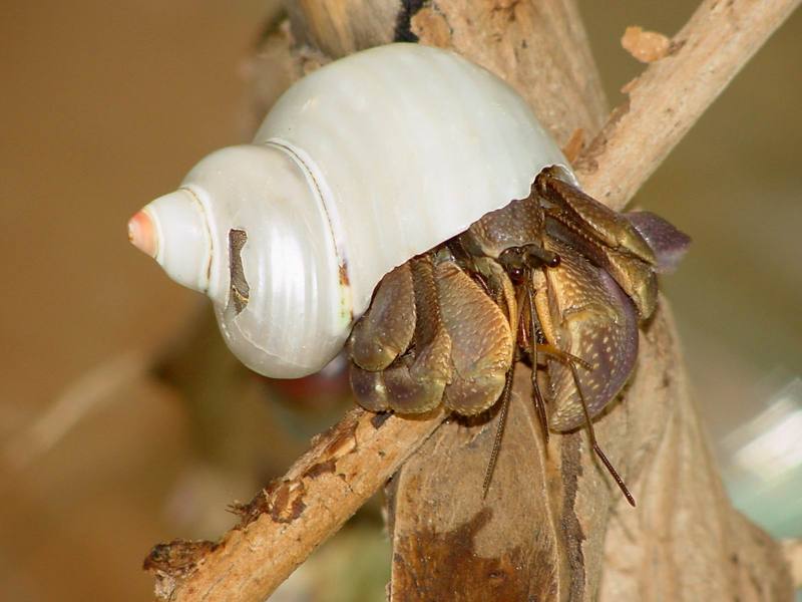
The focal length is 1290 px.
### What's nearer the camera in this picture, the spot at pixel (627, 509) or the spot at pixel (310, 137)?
The spot at pixel (310, 137)

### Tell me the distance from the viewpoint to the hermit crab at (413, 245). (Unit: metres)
0.128 meters

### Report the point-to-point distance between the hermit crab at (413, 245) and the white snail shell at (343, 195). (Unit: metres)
0.009 meters

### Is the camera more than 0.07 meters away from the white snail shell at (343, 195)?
Yep

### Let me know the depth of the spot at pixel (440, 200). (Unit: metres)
0.127 meters

